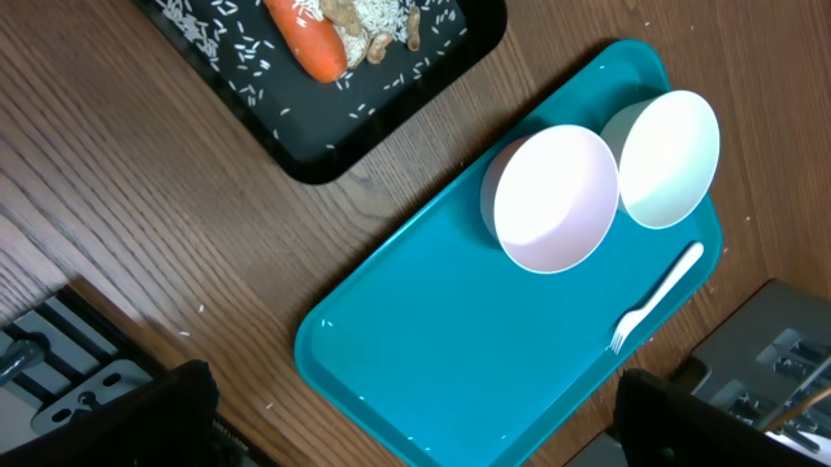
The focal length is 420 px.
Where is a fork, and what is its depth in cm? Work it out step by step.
Location: (630, 319)
Edges: (611, 345), (700, 242)
Size in the image = √((700 − 611)² + (345 − 242)²) = 136 px
Actual size ≈ 15.3 cm
Distance from the camera = focal length × actual size / size in the image = 420 × 15.3 / 136 = 47.2 cm
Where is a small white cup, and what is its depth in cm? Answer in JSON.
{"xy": [658, 135], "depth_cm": 38.8}
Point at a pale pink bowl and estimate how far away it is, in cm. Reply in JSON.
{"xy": [549, 186], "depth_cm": 36.8}
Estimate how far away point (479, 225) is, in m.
0.369
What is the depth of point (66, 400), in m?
0.264
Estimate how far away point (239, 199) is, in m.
0.295
